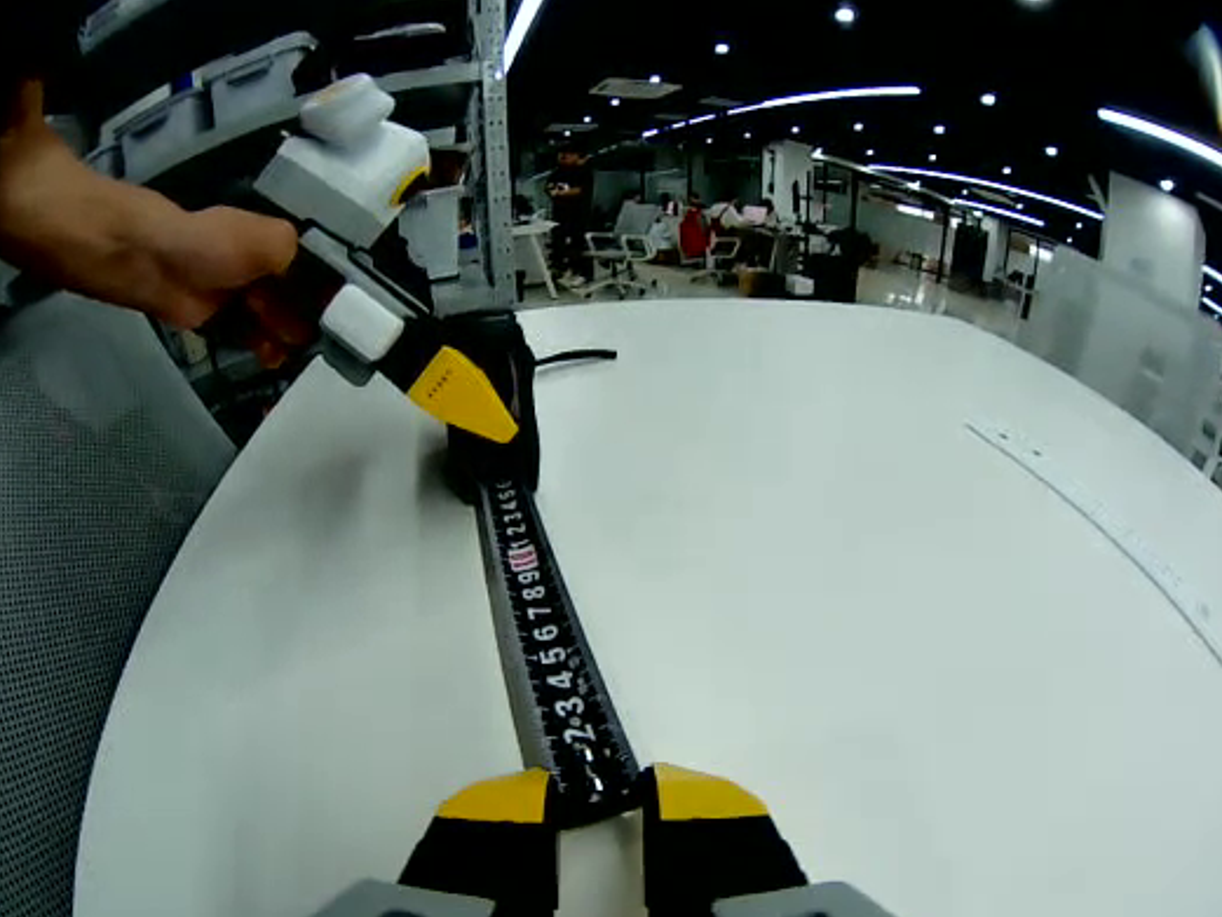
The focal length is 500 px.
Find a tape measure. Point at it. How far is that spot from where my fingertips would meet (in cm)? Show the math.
Where the fingertips would meet: at (623, 761), depth: about 12.5 cm
Tape measure: at (568, 728), depth: about 12.5 cm
Ahead = object depth - fingertip depth = 12.5 - 12.5 = 0.0 cm
Right of the fingertips: about -1.5 cm
Down from the fingertips: about -1.0 cm
Distance = sqrt(ahead^2 + right^2 + down^2) = sqrt(0.0^2 + (-1.5)^2 + (-1.0)^2) = 1.8 cm
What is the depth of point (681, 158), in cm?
481.0
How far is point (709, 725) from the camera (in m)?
0.144
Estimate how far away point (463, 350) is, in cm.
21.1
